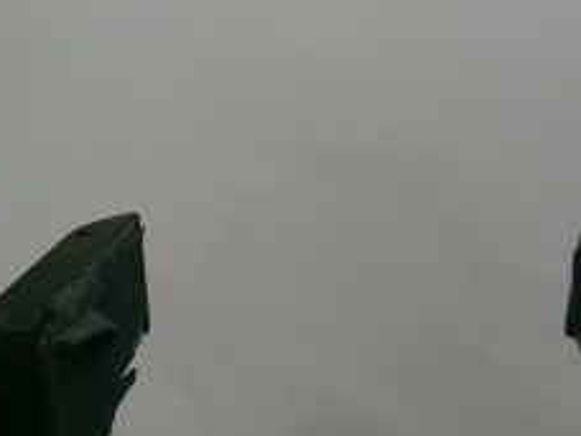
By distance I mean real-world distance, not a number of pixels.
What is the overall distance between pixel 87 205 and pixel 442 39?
17.1 cm

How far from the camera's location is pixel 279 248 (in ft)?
0.639

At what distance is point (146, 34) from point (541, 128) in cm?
18.7

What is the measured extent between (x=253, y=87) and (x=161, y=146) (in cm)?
4.9

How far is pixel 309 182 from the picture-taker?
0.211 metres

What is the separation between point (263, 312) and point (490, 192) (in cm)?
9.3

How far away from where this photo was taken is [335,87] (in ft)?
0.788

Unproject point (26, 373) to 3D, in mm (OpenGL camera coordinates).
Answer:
(-32, -19, -67)

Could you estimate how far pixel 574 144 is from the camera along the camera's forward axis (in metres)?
0.211

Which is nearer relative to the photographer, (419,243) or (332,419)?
(332,419)

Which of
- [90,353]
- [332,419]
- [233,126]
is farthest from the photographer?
[233,126]

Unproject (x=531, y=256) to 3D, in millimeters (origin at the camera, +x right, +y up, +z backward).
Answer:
(81, -13, -184)

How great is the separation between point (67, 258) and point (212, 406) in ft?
0.318

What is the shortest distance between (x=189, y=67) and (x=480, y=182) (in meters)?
0.140

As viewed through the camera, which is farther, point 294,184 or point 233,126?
point 233,126

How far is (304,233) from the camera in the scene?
198 millimetres

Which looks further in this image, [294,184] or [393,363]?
[294,184]

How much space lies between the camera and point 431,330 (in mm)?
172

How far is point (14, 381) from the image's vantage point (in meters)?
0.067

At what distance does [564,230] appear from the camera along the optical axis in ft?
0.621

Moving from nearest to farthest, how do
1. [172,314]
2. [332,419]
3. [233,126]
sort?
[332,419], [172,314], [233,126]

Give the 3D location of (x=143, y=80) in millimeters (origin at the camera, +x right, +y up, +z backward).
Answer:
(-66, 62, -254)

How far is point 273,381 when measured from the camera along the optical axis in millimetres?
168
